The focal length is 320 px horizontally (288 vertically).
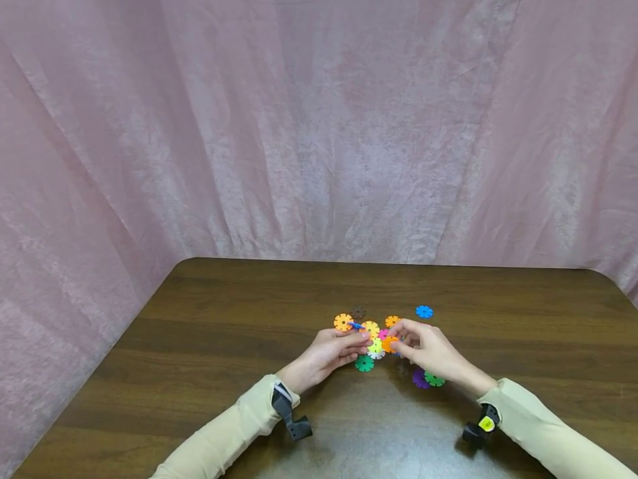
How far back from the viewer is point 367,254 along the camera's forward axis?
2.474 ft

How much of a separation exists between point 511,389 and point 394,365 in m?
0.194

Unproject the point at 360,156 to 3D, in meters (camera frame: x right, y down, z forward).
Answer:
(0.076, -0.168, 0.578)

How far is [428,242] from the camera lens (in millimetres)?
705

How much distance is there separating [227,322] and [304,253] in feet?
0.802

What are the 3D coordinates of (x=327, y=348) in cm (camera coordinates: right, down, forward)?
(1.3, 18.2, 48.4)

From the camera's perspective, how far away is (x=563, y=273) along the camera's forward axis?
697 mm

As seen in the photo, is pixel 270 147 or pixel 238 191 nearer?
pixel 270 147

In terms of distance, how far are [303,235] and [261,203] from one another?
0.410ft

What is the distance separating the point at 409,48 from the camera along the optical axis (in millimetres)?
449

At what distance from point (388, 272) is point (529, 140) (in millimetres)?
402

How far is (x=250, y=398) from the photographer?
43.2 cm

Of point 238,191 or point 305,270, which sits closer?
point 238,191

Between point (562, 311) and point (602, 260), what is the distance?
7.95 inches

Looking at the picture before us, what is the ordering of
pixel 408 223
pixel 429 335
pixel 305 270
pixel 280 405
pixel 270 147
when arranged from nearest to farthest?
1. pixel 280 405
2. pixel 429 335
3. pixel 270 147
4. pixel 408 223
5. pixel 305 270

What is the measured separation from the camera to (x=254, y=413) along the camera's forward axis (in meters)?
0.415

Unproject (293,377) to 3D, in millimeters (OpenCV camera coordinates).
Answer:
(-35, 215, 457)

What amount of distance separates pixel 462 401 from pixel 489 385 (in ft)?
0.336

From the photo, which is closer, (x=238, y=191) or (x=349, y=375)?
(x=349, y=375)

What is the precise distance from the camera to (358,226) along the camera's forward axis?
697mm

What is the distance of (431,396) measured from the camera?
497 mm

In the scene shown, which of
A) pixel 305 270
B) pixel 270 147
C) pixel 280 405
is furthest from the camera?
pixel 305 270

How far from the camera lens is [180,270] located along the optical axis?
82.0 cm
